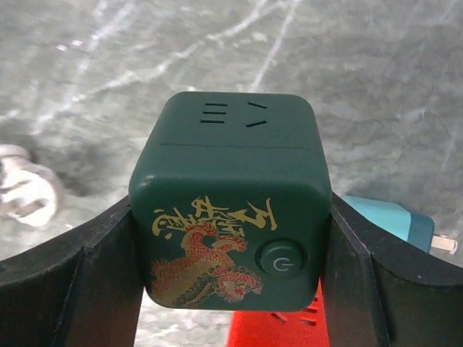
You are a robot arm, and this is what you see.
grip width for the dark green socket cube at 230,183 (cm) = 5.4
the dark green socket cube at 230,183 depth from viewpoint (cm) = 10.6
